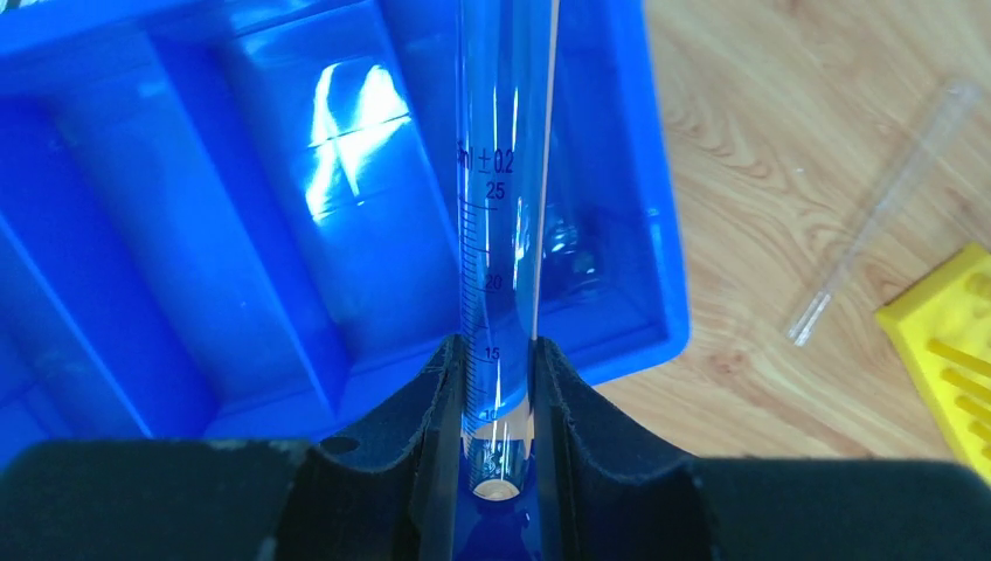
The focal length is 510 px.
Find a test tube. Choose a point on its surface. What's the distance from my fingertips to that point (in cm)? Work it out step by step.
Where the fingertips would meet: pixel (499, 344), depth ≈ 14.9 cm
Test tube: pixel (507, 28), depth ≈ 9.4 cm
Forward = object depth − fingertip depth = 9.4 − 14.9 = -5.5 cm
Right of the fingertips ≈ 0.2 cm
Down from the fingertips ≈ -6.5 cm
Total distance = √(forward² + right² + down²) = √((-5.5)² + 0.2² + (-6.5)²) = 8.5 cm
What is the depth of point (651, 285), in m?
0.23
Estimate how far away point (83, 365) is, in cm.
27.9
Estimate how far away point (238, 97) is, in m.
0.24
